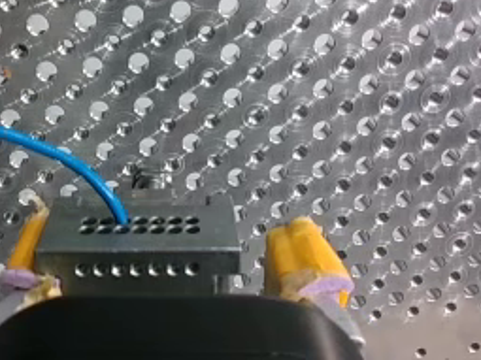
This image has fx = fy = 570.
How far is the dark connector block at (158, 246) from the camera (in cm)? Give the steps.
Physical size ≈ 4.7 cm
Opposite edges: (36, 246), (240, 246)
Apparent size = 240 - 36 = 204 px
Distance from the camera = focal length · physical size / apparent size = 570 · 4.7 / 204 = 13.1 cm
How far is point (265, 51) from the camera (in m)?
0.24
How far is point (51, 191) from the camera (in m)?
0.27
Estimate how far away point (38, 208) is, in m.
0.27
